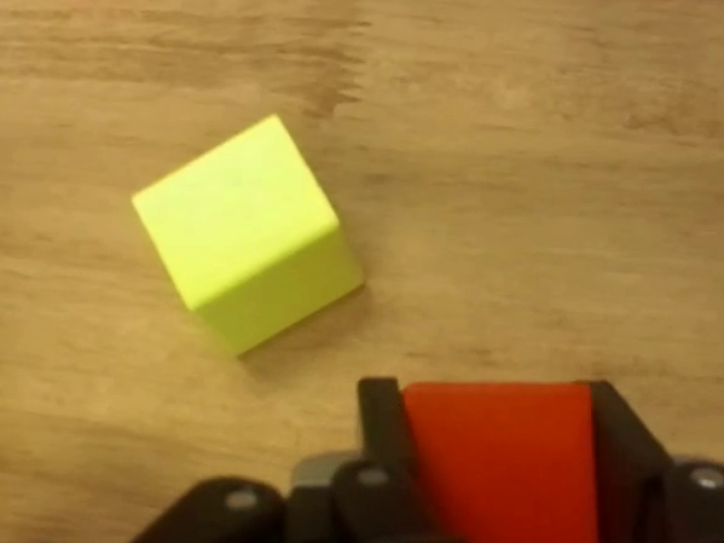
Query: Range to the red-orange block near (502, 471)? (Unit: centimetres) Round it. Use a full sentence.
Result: The camera is separated from the red-orange block near (502, 471) by 15 cm.
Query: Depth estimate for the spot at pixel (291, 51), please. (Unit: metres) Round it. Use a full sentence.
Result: From the lens, the spot at pixel (291, 51) is about 0.21 m away.
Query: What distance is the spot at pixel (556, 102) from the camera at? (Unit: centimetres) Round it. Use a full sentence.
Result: Along the camera's viewing axis, the spot at pixel (556, 102) is 20 cm out.
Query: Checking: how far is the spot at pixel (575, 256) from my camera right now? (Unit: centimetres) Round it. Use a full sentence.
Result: In camera coordinates, the spot at pixel (575, 256) has a depth of 19 cm.
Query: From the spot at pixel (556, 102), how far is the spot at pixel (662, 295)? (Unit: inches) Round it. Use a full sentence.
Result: The real-world distance between the spot at pixel (556, 102) and the spot at pixel (662, 295) is approximately 2 in.
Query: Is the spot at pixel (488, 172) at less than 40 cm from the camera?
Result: yep
